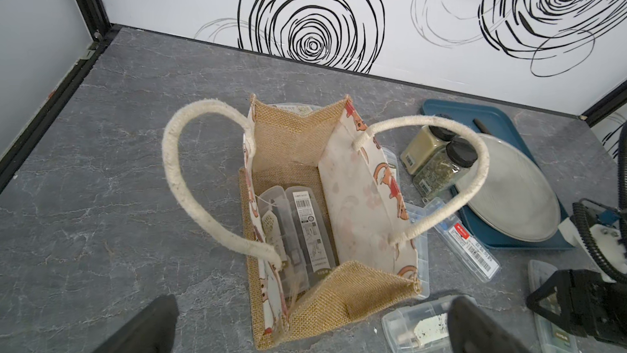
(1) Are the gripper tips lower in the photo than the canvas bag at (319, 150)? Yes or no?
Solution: yes
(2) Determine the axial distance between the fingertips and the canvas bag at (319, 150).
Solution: approx. 29.2 cm
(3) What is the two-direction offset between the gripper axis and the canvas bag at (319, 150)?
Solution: 1.0 cm to the right / 9.9 cm down
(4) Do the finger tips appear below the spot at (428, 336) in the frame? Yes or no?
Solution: no
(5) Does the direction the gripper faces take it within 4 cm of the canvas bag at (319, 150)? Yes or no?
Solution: no
